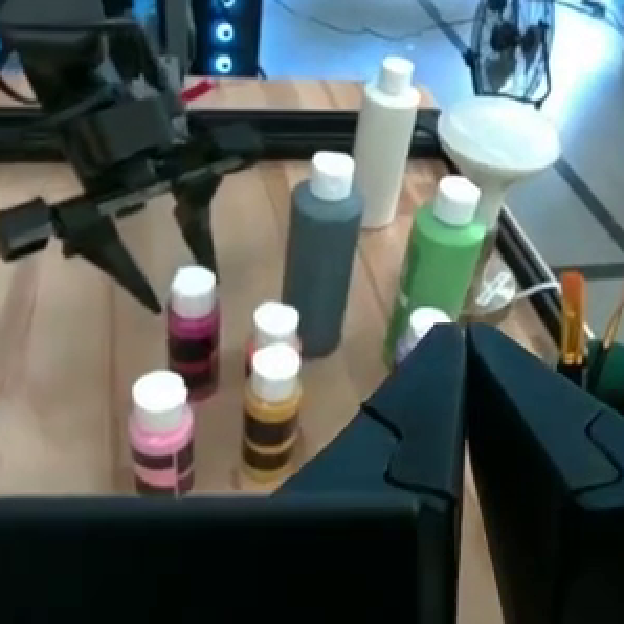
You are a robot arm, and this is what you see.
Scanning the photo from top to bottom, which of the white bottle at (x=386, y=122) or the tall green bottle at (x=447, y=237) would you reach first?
the white bottle
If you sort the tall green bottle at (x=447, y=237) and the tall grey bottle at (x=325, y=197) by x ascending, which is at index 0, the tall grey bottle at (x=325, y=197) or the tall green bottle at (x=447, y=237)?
the tall grey bottle
